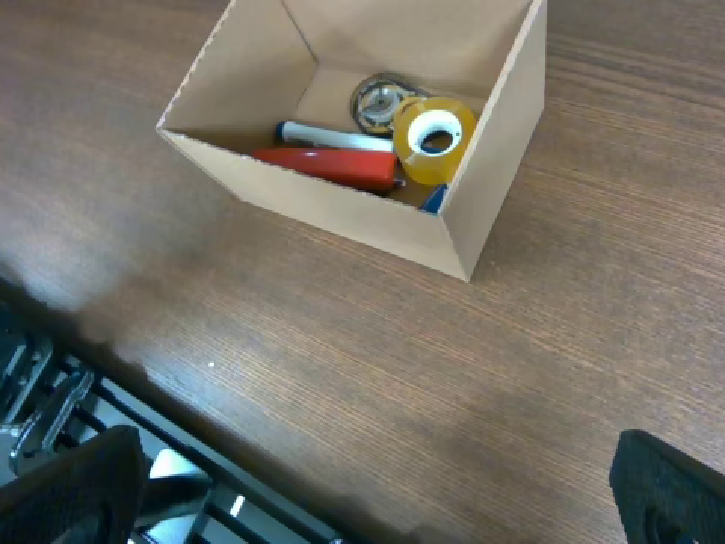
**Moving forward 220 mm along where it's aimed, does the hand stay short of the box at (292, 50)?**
yes

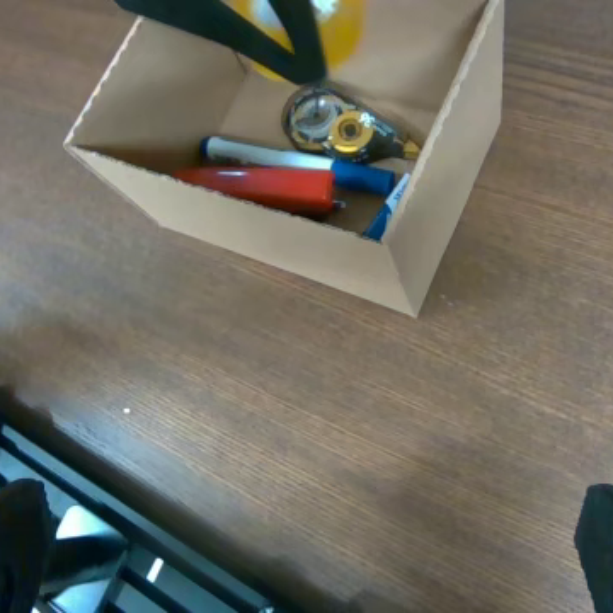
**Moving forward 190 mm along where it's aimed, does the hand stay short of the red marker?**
yes

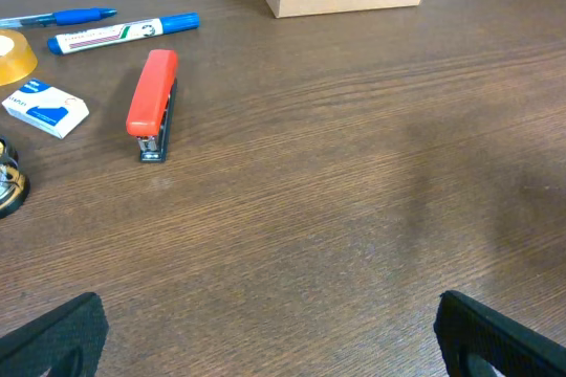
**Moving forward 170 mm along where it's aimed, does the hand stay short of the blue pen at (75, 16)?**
yes

